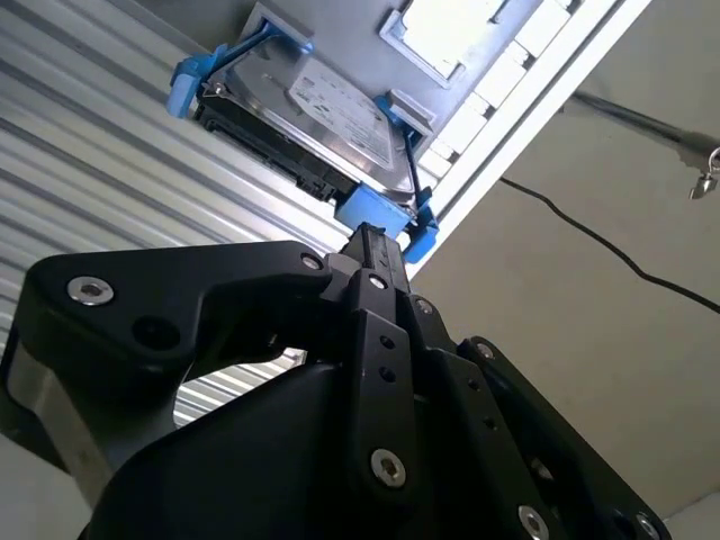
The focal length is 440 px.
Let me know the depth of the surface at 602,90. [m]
1.080m.
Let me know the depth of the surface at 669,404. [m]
1.708m.
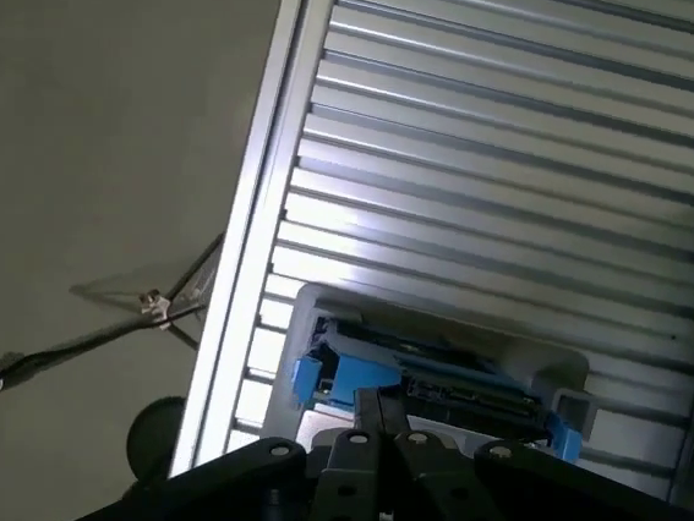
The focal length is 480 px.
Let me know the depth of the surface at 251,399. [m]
0.353m.
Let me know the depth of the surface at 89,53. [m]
1.155m.
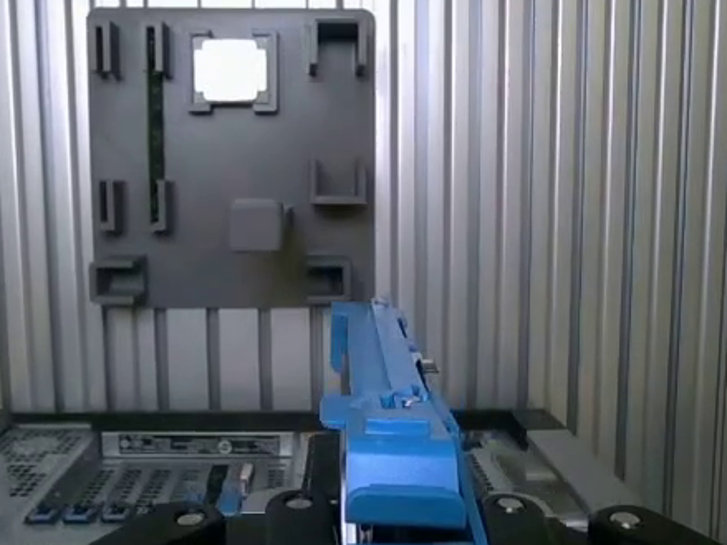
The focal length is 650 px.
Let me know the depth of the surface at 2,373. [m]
0.477m.
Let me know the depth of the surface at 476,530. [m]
0.098m.
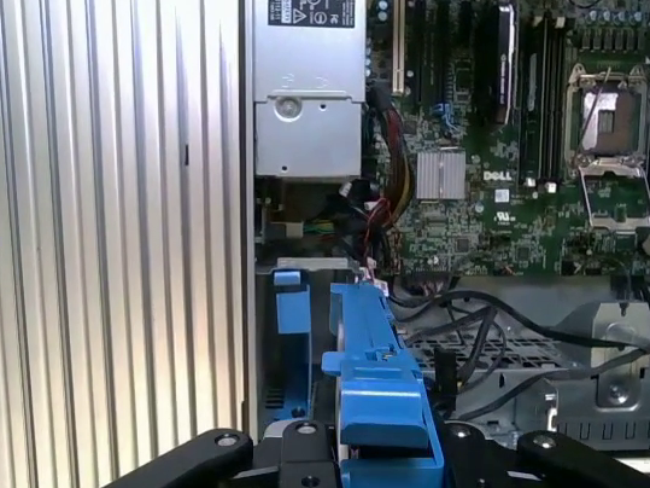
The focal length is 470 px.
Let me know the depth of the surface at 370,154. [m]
0.418m.
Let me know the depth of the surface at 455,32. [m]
0.422m.
